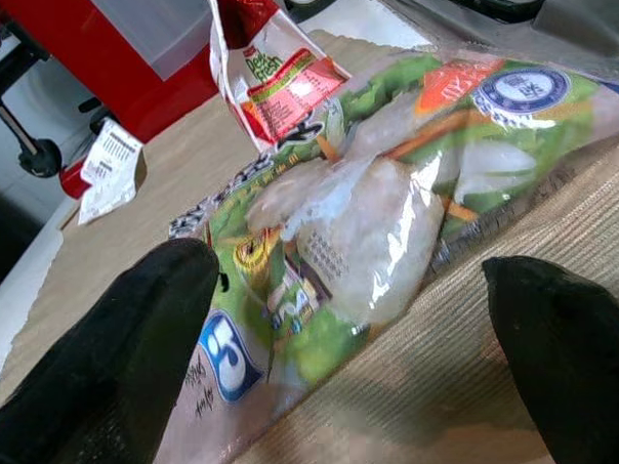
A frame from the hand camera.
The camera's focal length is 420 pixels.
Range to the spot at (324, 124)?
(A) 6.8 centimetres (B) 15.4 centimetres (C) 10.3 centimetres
B
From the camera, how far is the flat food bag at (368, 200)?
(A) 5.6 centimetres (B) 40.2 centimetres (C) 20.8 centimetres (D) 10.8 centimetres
D
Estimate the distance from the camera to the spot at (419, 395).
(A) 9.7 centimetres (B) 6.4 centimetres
A
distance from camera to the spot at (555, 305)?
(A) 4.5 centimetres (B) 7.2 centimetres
B
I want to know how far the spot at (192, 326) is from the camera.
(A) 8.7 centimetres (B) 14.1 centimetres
A
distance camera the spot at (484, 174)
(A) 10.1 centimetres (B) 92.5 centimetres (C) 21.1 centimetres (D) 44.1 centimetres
A
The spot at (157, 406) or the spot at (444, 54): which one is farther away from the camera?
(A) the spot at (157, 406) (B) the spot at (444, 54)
B
